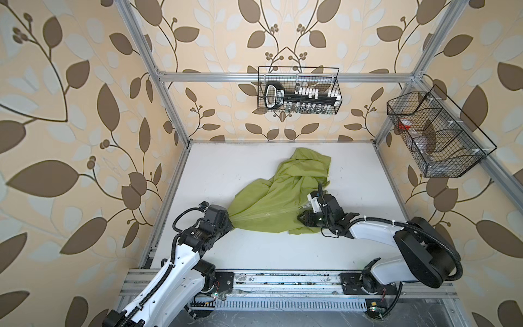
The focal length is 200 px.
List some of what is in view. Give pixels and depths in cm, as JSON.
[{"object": "aluminium base rail", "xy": [248, 284], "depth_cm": 76.8}]
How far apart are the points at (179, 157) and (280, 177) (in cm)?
65.2
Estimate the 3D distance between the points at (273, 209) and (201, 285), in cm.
39.4
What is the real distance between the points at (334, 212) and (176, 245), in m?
0.511
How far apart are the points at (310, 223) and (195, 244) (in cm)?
43.8
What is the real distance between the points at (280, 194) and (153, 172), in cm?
60.3
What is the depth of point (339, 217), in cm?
69.7
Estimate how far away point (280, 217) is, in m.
0.878
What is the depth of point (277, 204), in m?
0.890
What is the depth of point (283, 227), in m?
0.859
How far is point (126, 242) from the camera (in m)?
0.765
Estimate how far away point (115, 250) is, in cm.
71.7
